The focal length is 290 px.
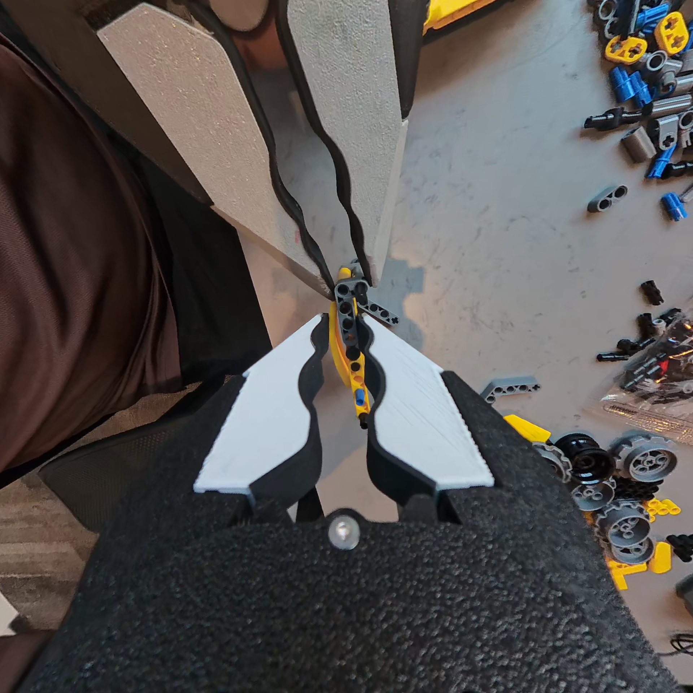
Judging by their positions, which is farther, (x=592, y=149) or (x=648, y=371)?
(x=648, y=371)

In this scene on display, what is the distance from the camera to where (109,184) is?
238mm

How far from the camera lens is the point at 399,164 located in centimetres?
9.8

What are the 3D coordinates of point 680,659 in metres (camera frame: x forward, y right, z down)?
(0.307, 0.352, 0.331)

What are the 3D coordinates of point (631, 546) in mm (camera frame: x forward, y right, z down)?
(221, 216, 152)

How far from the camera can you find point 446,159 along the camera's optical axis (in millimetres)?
161

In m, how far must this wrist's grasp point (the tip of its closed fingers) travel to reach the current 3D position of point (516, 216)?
0.117

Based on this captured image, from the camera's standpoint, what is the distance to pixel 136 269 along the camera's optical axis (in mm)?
257

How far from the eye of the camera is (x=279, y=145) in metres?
0.165

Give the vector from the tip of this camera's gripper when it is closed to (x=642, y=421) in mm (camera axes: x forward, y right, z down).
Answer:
(47, 204, 66)

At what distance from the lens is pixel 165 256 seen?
277 millimetres

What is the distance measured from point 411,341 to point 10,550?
2510 millimetres

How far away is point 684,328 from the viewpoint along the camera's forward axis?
0.578 ft

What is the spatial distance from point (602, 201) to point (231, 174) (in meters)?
0.191

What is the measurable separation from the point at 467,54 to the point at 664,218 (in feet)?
0.457

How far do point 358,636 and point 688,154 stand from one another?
247 mm

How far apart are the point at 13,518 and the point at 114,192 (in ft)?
6.923

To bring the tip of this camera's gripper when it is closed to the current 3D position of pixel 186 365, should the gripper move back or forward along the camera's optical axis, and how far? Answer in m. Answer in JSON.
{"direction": "forward", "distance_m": 0.162}

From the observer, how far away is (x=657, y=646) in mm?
301

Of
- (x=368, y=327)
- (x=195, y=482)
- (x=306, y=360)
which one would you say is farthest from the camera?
(x=368, y=327)

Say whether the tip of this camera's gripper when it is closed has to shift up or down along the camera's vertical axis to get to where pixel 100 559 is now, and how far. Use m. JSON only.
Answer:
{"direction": "down", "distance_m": 0.052}

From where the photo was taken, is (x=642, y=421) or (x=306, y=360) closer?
(x=306, y=360)

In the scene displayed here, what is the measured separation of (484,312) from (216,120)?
17.2 cm

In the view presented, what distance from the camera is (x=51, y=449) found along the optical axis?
0.321m

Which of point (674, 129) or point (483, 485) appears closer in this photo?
point (483, 485)

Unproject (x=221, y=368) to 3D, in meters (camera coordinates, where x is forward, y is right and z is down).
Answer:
(0.333, -0.143, 0.025)

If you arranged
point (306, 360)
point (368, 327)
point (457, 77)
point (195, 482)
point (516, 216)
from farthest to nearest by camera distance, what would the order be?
point (516, 216), point (457, 77), point (368, 327), point (306, 360), point (195, 482)
